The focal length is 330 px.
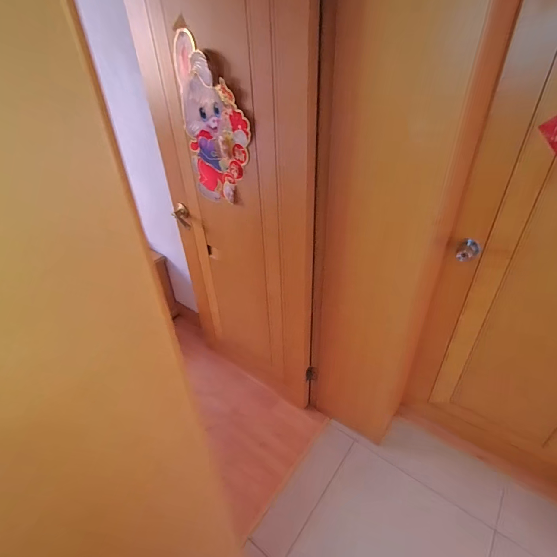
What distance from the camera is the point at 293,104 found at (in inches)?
37.02

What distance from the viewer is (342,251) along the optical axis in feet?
3.718

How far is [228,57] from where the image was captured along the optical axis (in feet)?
3.269

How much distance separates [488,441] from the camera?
1428mm

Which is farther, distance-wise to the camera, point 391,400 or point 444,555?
point 391,400

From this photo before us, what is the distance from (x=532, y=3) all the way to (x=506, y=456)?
156.8cm

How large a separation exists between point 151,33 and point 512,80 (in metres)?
1.145

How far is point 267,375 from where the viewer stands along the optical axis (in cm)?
177.2

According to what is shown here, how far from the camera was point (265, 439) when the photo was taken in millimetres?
1732

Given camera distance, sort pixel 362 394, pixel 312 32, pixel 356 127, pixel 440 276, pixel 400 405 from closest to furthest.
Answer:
pixel 312 32, pixel 356 127, pixel 440 276, pixel 362 394, pixel 400 405

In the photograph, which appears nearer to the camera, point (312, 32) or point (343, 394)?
point (312, 32)

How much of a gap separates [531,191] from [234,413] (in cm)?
161.9

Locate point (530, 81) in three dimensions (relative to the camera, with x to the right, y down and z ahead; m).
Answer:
(0.660, -0.516, 0.859)

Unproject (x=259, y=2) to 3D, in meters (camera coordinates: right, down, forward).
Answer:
(-0.049, -0.726, 0.864)

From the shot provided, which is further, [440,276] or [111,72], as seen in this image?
[111,72]

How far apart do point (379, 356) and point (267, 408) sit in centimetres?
79.1

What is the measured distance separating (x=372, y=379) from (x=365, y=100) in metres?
1.043

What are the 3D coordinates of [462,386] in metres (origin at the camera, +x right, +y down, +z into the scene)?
(0.812, 0.476, 1.450)

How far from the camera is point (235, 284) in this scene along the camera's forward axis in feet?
5.344

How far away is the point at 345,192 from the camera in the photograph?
102.9 centimetres

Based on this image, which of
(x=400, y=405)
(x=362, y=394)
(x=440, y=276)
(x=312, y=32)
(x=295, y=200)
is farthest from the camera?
(x=400, y=405)

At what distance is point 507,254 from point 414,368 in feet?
2.303

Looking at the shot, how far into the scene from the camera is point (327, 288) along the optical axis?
127.9cm
